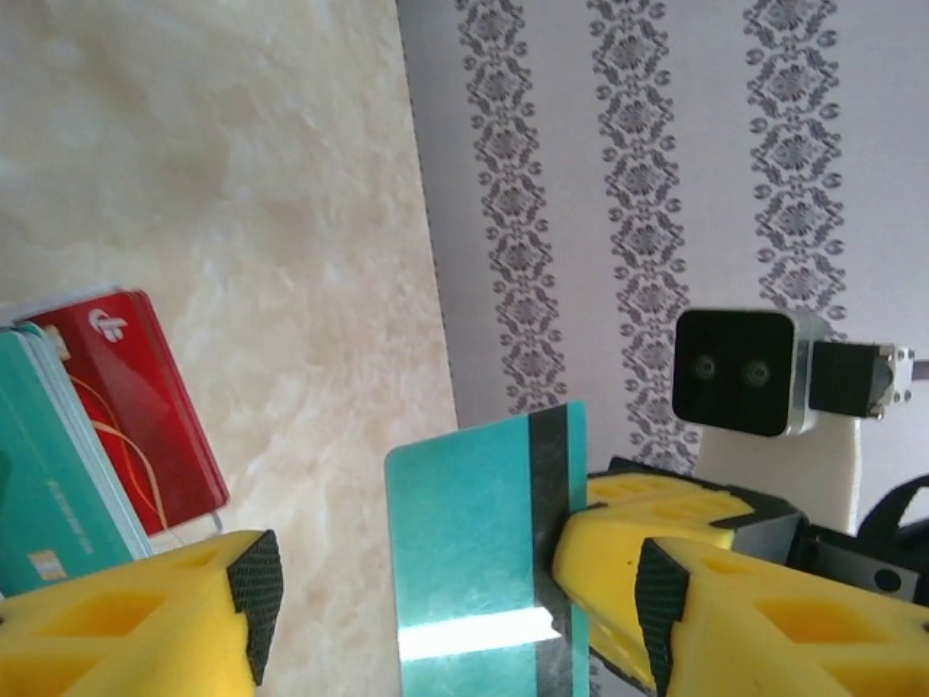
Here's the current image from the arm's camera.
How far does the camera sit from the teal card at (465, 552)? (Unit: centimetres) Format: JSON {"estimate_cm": 11.8}
